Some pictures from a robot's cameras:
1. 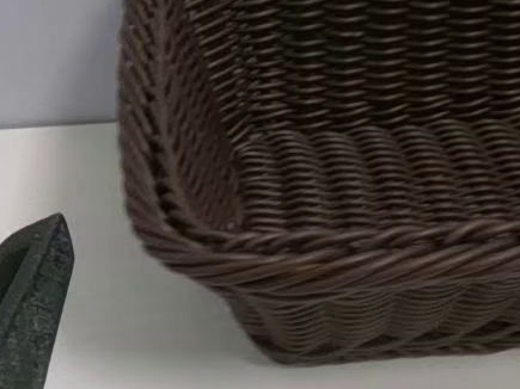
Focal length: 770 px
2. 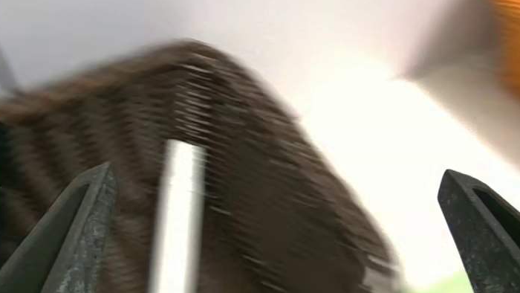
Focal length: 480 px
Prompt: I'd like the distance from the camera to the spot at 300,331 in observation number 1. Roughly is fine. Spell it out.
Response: two hundred sixty-three millimetres

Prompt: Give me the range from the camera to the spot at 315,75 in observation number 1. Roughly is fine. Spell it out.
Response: three hundred seventy millimetres

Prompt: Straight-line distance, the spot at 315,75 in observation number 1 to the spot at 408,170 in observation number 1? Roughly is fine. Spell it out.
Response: sixty-three millimetres

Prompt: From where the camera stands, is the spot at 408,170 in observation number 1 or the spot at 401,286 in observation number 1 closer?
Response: the spot at 401,286 in observation number 1

